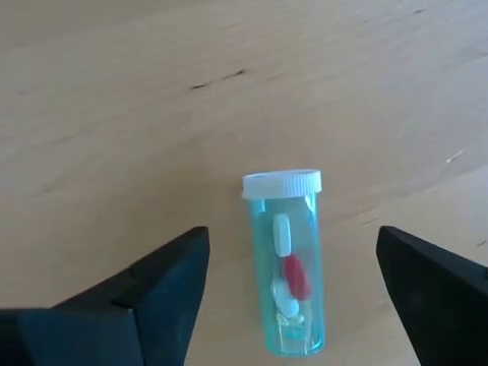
The straight-line distance between the gripper tips and the white cap is 2.1 centimetres.
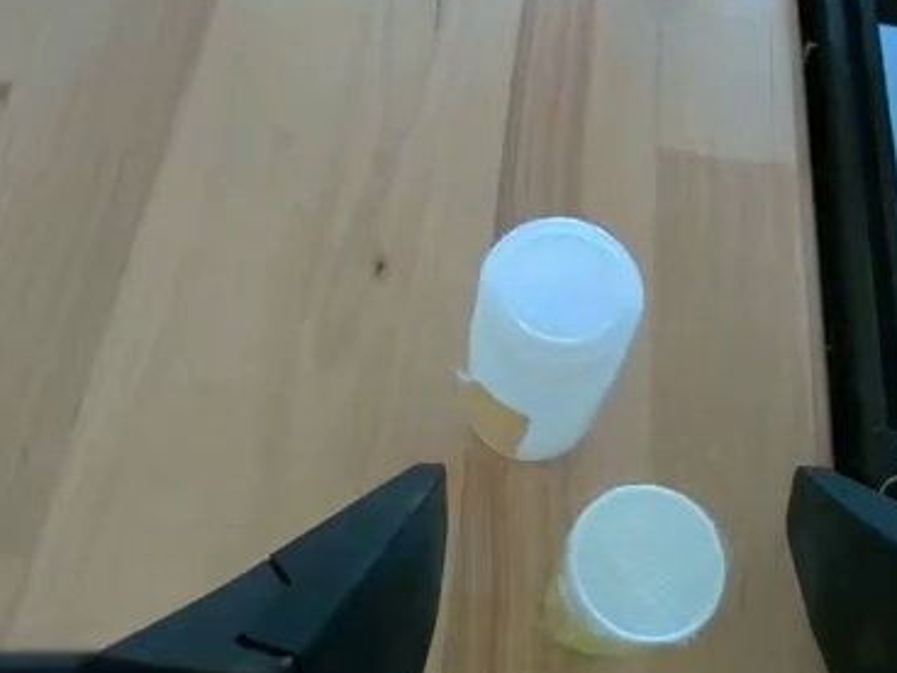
The straight-line distance between the gripper tips and the white cap @ <644, 574> is 2.5 centimetres.
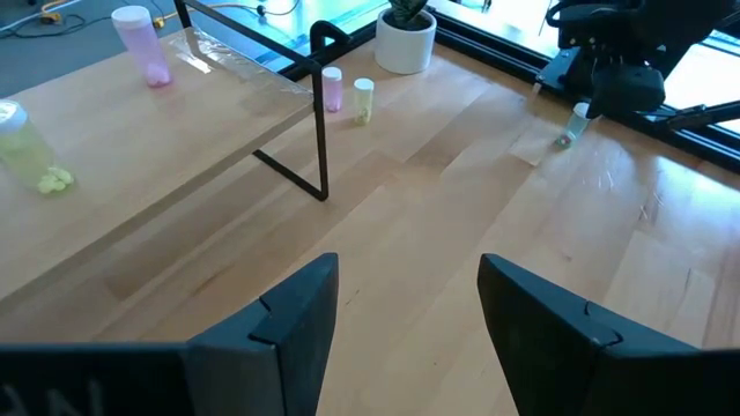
The straight-line distance between the gripper tips and the white ribbed cap @ <130, 16> is 33.0 centimetres.
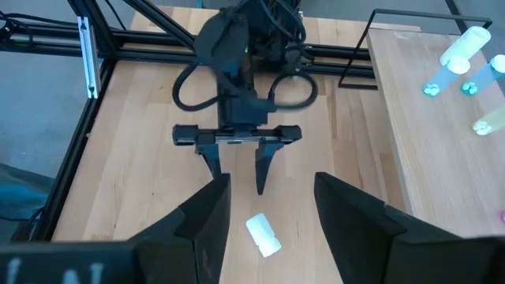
The straight-line distance between the gripper tips and the white bottle @ <476, 36> is 44.3 centimetres.
